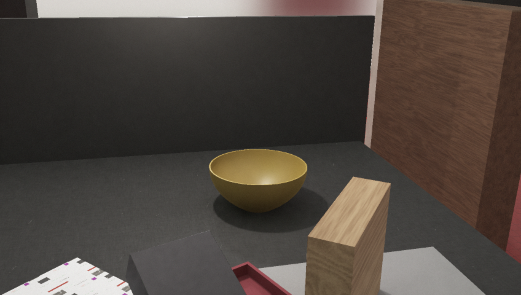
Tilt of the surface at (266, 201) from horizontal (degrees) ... 58
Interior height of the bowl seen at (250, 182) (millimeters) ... 75
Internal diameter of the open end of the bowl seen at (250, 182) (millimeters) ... 177
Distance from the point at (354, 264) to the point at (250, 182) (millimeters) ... 514
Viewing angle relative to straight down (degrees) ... 71
